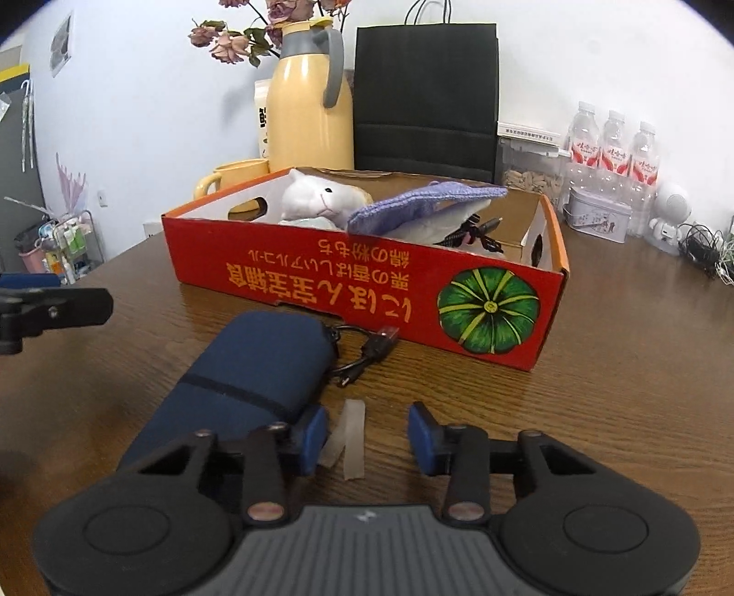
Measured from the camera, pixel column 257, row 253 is 23 centimeters away.
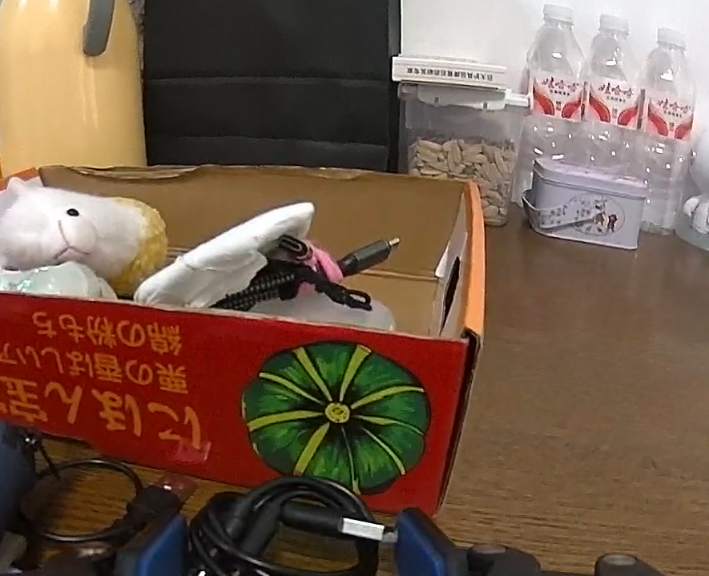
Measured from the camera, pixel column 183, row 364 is 18 centimeters away.
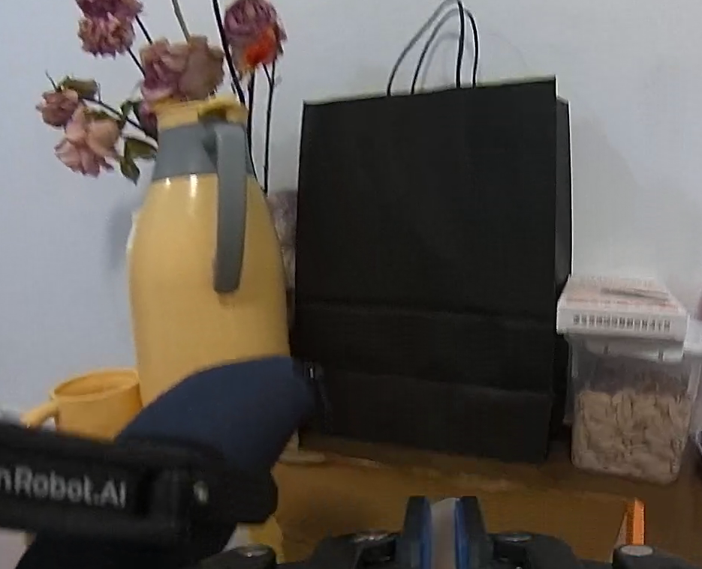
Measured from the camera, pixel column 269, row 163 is 67 centimeters away.
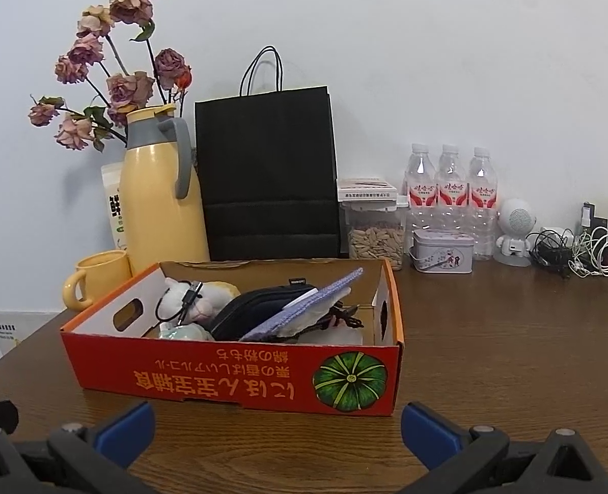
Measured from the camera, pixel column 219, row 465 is 24 centimeters away.
